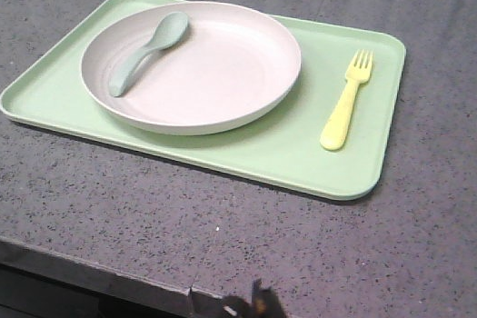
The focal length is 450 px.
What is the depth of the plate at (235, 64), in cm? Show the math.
Real size: about 21.8 cm
Edge pixels: (81, 68), (300, 68)
Size in pixels = 300 - 81 = 219 px
Depth = focal length * real size / size in pixels = 450 * 21.8 / 219 = 44.8 cm
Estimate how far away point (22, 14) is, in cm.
57.1
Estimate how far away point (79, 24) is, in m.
0.533
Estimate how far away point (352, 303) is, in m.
0.313
